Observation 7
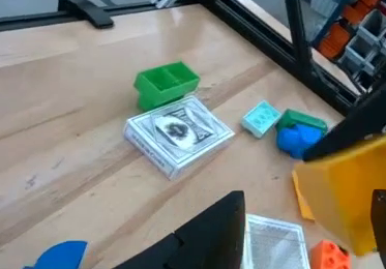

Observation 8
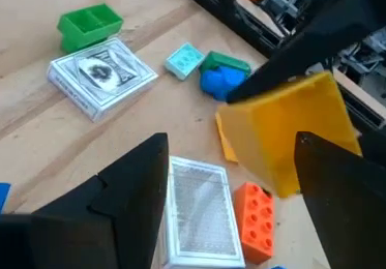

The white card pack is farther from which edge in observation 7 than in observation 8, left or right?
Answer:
Left
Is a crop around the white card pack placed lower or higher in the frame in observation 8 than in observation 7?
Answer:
Higher
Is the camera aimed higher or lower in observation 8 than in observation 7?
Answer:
Lower
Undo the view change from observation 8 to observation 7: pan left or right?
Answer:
Right
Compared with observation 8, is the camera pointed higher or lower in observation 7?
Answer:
Higher
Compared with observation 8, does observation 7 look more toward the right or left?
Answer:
Left
